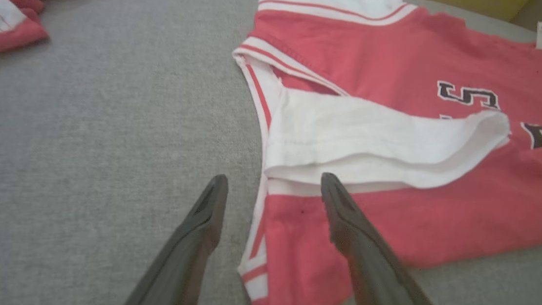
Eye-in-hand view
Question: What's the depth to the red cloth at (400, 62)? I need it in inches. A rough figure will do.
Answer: 8 in

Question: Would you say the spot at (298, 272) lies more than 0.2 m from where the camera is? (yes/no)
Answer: no

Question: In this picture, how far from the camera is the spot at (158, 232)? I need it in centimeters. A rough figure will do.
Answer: 10 cm

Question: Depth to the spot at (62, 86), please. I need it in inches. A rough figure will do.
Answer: 5 in

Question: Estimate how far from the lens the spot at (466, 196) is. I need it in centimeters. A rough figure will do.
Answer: 13 cm

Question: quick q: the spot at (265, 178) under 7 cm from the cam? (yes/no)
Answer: no

